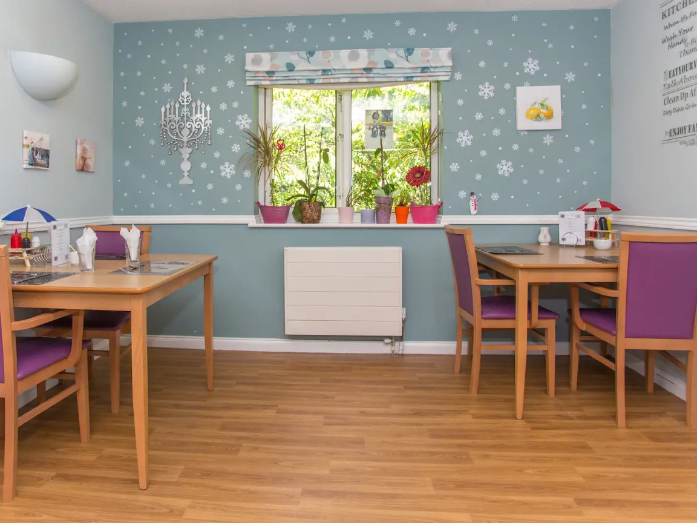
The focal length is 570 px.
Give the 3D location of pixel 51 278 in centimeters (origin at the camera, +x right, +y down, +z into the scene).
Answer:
(-114, 7, 211)

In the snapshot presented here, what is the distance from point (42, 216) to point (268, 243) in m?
1.65

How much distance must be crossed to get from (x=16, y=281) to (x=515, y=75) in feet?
10.6

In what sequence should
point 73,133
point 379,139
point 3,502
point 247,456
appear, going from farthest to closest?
1. point 379,139
2. point 73,133
3. point 247,456
4. point 3,502

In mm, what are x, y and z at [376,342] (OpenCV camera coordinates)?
(189, 554, 3934)

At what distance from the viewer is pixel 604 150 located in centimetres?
388

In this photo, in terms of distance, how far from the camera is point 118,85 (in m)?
3.88

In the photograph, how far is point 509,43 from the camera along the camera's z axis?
151 inches

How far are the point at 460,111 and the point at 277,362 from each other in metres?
2.06

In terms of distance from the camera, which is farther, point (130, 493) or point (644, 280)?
point (644, 280)

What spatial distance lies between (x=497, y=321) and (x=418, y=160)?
1.45m

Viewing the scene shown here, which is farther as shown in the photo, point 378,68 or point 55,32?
point 378,68

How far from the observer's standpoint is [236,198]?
3.92 m

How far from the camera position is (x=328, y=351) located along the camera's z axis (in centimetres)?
395

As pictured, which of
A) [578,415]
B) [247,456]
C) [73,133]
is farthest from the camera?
[73,133]

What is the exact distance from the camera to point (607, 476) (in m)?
2.19

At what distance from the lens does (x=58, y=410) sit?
8.86 feet

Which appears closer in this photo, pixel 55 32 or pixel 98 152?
pixel 55 32

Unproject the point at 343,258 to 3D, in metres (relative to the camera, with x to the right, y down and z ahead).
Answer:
(-0.03, -0.02, 3.77)

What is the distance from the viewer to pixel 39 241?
2777 mm

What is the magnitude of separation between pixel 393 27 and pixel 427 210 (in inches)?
48.8

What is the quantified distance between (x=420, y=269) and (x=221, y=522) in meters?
2.44

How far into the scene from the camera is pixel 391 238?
391 cm
